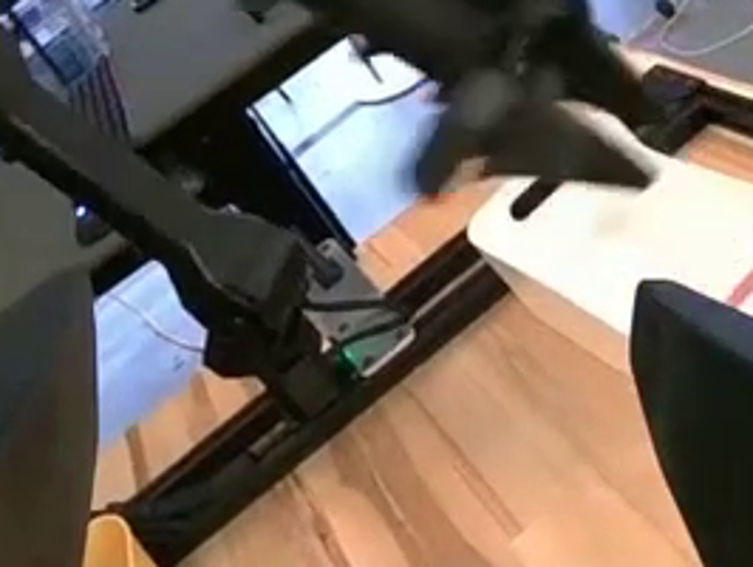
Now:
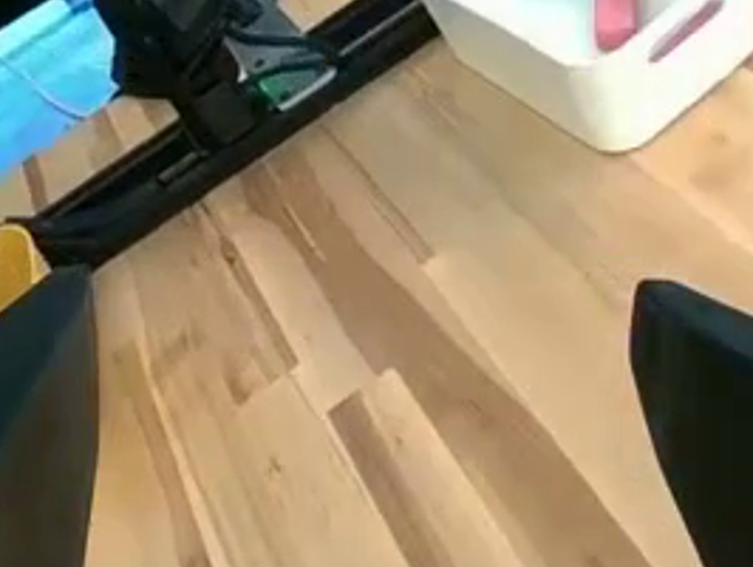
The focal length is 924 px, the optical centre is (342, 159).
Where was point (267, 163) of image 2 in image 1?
[354, 429]
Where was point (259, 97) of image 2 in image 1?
[342, 366]
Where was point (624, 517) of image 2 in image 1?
out of view
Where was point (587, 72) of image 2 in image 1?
hidden
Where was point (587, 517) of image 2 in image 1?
out of view
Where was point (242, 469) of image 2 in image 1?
out of view
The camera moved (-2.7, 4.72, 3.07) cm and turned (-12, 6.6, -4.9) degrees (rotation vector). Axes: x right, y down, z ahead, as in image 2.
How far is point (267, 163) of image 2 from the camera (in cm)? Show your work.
Match in image 1: (354, 429)
Lens distortion: small
With the camera's turn undone = (354, 429) rotated by (12, -6.6, 4.9) degrees = (234, 225)
Shift in y = 225 - 163 = 62 px
Pixels from centre = 225 - 159 = 66 px
Depth = (focal length · move down - pixels from centre · move ahead) / shift = (924 · 4.72 - 66 · 3.07) / 62 = (4361.28 - 202.62) / 62 = 4158.66 / 62 = 67.1 cm
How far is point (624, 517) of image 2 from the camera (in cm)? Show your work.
Match in image 1: out of view, so can't triangulate
Depth by eye ≈ 39.6 cm
